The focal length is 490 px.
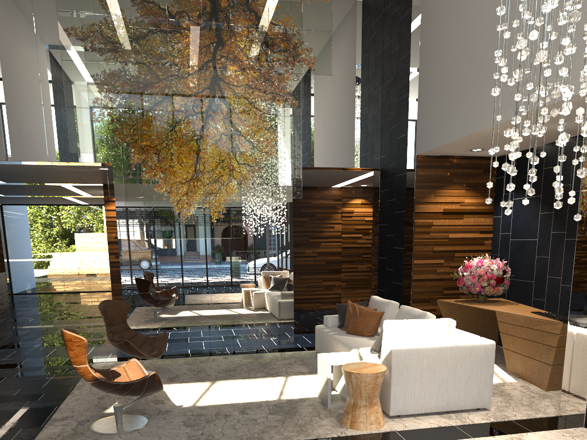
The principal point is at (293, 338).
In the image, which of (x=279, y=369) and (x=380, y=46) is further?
(x=380, y=46)

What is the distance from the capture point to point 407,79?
7227 millimetres

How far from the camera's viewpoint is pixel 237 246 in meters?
8.16

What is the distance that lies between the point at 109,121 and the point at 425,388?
5383mm

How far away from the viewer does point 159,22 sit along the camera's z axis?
256 inches

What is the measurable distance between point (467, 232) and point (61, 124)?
6252 mm

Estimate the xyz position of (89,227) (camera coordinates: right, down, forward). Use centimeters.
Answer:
(-661, -362, 1602)

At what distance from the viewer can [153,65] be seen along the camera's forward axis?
259 inches

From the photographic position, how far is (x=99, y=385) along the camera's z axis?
4.13 metres

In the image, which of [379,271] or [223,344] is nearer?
[223,344]

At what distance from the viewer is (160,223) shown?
6973 mm

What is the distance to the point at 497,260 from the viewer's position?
7.45 metres

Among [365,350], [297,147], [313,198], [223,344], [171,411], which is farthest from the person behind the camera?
[313,198]

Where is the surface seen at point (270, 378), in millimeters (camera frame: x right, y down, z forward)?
(-276, 473, 5881)

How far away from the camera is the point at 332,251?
37.7 feet

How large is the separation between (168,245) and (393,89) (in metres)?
4.31

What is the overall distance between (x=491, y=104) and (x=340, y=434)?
3.92 metres

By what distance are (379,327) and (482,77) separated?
3.02 meters

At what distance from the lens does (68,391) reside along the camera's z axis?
550 cm

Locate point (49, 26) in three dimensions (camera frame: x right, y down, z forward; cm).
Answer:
(-348, -445, 703)

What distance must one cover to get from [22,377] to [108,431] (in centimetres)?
251

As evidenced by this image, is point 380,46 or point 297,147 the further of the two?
point 380,46

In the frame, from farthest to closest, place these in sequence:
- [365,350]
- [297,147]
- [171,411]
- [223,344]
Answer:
1. [223,344]
2. [297,147]
3. [365,350]
4. [171,411]
